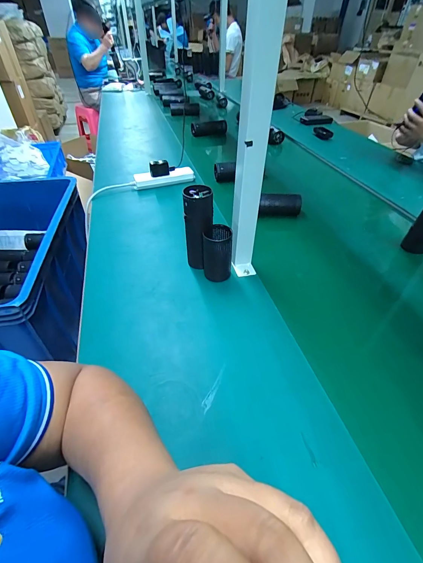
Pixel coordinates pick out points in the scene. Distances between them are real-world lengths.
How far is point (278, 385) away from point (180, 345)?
16.4cm

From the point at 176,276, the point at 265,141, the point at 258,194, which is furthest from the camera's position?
the point at 176,276

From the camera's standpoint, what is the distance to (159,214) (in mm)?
768

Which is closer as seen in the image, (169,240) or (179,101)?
(169,240)

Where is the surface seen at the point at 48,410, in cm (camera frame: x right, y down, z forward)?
(-14.7, 11.7, 25.3)

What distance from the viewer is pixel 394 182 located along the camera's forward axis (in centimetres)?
95.9

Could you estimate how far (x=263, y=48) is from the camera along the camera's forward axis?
35.4 centimetres

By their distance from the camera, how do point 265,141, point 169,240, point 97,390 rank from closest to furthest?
point 97,390
point 265,141
point 169,240

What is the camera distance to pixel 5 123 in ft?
5.751

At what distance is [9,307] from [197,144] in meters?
1.190

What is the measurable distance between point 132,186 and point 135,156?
0.282m

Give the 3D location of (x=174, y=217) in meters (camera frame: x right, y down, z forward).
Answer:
(-0.098, -0.168, 0.745)

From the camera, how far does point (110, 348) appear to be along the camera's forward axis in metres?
0.450

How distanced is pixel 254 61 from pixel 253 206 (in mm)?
212

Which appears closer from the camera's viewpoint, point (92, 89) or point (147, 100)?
point (147, 100)

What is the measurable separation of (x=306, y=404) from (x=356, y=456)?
0.077 meters

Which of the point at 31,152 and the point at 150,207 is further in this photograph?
the point at 31,152

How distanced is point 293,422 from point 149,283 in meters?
0.350

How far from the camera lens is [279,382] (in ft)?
1.337

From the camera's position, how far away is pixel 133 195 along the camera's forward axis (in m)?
0.840

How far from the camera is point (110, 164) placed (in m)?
1.065

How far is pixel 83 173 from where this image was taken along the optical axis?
1799mm

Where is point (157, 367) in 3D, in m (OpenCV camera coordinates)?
(-0.083, 0.132, 0.430)
